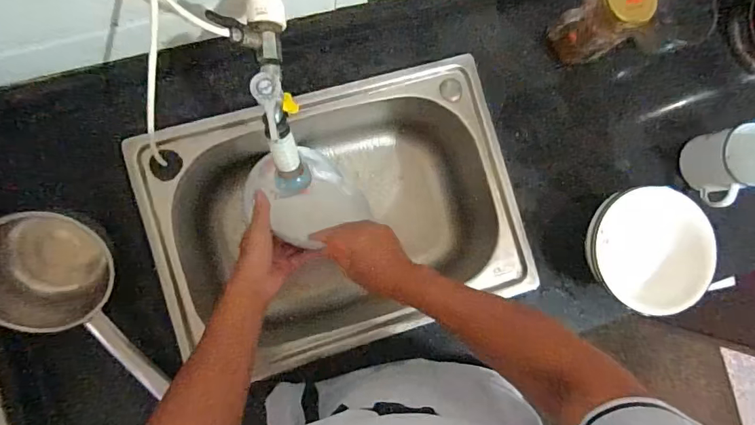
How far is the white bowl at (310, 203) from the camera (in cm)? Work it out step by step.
Edges: (245, 184), (373, 217)
True span ≈ 21.3 cm
Span in pixels = sqrt((373 - 245)^2 + (217 - 184)^2) = 132 px
Focal length ≈ 450 px
Distance = focal length * true span / span in pixels = 450 * 21.3 / 132 = 72.6 cm
